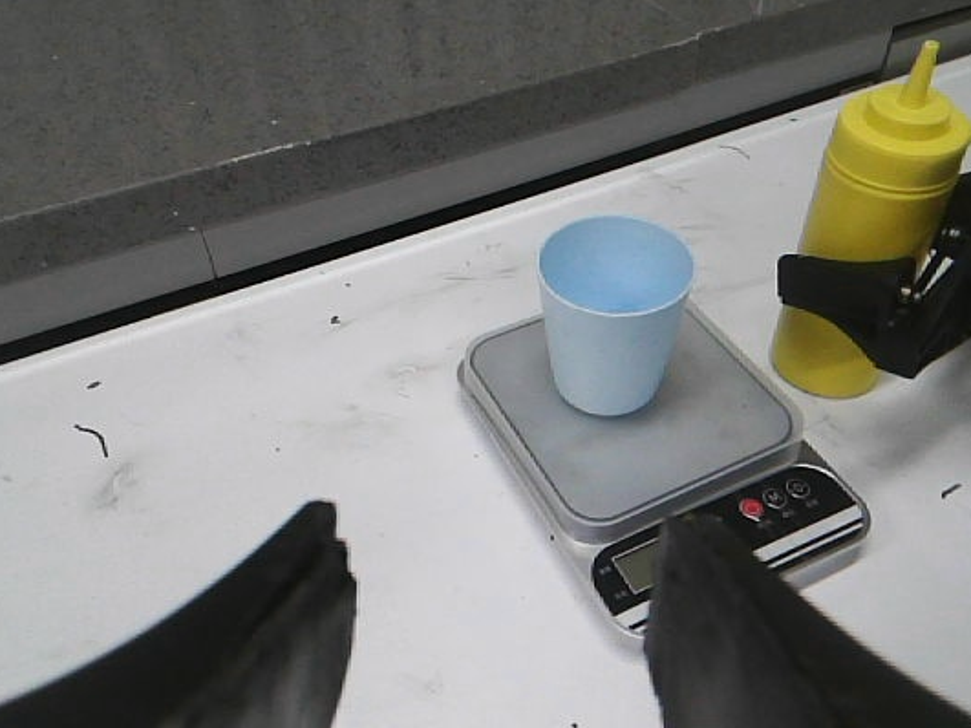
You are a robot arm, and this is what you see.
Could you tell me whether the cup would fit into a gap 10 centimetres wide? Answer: Yes.
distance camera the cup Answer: 46.1 centimetres.
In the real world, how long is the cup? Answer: 9.9 centimetres.
